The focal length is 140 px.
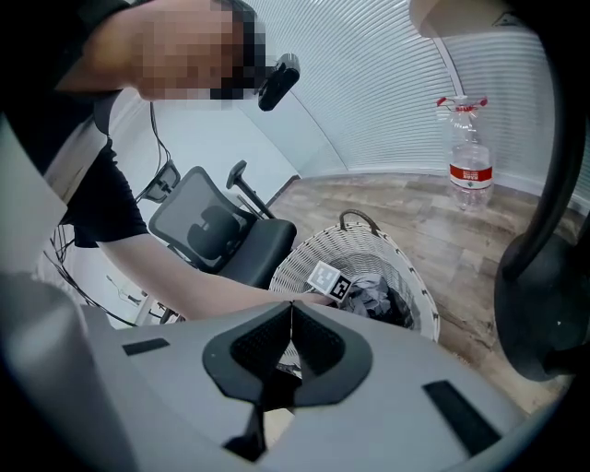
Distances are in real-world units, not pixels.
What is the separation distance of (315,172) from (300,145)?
0.466 metres

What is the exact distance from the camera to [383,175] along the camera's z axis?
1022 mm

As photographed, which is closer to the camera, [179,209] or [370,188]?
[179,209]

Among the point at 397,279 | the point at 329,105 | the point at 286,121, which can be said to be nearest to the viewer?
the point at 397,279

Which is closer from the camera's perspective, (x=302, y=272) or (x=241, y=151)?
(x=302, y=272)

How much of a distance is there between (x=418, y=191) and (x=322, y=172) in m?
1.289

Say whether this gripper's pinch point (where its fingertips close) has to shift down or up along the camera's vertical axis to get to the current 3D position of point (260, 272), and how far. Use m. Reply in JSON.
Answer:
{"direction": "down", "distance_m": 0.087}

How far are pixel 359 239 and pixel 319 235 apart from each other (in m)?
0.129

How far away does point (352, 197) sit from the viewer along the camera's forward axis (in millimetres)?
1137

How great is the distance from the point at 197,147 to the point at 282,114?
144.4cm

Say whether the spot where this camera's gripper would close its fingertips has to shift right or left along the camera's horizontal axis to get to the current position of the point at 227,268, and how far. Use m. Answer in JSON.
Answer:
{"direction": "left", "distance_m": 0.395}

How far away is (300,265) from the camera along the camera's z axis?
0.503m

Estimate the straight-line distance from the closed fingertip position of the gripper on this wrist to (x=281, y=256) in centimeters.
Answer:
40.0

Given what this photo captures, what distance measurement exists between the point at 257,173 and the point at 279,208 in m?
0.738

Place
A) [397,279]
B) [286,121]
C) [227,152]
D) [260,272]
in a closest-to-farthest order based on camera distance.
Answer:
1. [397,279]
2. [260,272]
3. [286,121]
4. [227,152]

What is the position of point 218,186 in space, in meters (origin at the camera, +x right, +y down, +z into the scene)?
(-1.261, -0.761, 2.022)

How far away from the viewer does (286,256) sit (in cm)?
51.5

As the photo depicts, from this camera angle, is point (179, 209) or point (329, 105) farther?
point (329, 105)

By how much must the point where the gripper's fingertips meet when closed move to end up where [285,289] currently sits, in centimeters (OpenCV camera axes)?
(-3.4, 14.4, 36.7)

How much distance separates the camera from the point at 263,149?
207.1 cm

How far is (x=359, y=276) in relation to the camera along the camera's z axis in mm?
526

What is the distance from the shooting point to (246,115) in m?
1.712

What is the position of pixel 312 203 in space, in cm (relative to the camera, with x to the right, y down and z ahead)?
(17.3, -34.3, 154.4)

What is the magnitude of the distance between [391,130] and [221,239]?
1.326 metres

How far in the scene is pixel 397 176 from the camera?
0.908m

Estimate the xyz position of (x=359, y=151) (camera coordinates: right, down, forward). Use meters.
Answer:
(0.554, -0.730, 1.074)

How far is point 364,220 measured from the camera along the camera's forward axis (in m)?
0.896
